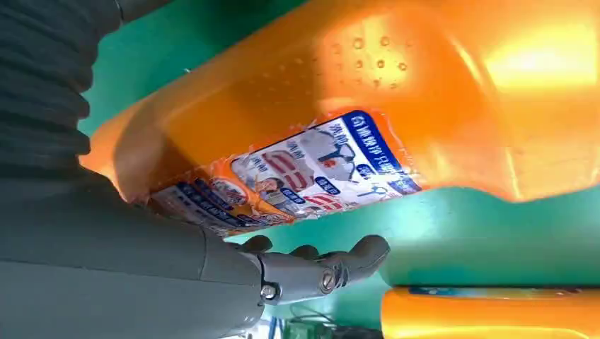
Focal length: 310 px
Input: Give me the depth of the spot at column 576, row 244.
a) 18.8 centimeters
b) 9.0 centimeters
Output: a
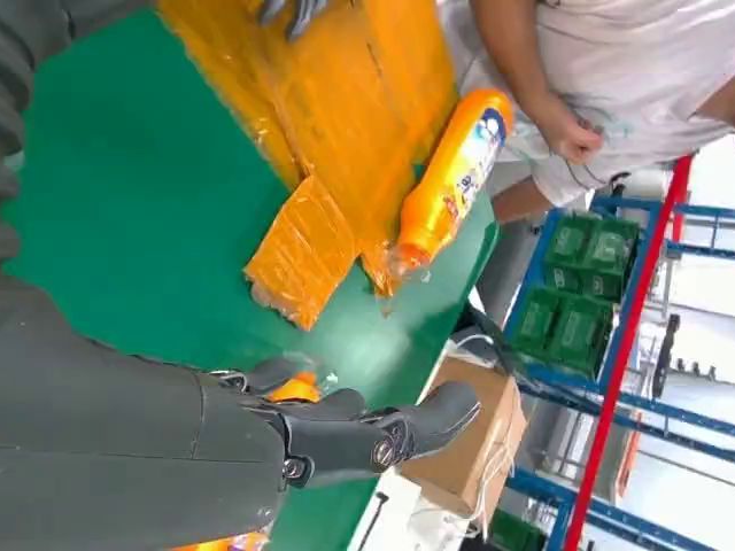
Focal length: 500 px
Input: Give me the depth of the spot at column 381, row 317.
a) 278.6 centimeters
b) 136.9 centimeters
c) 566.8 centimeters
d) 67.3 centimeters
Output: d
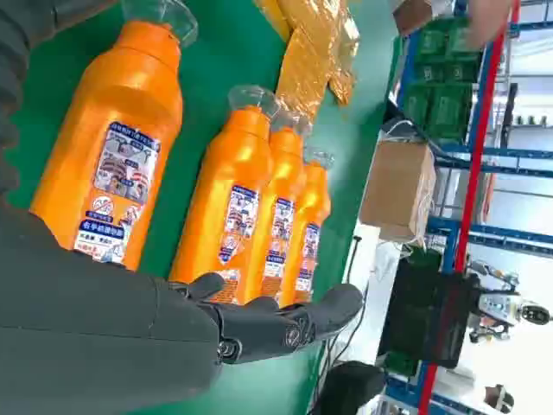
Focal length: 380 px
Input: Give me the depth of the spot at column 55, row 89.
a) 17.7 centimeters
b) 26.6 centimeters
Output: b
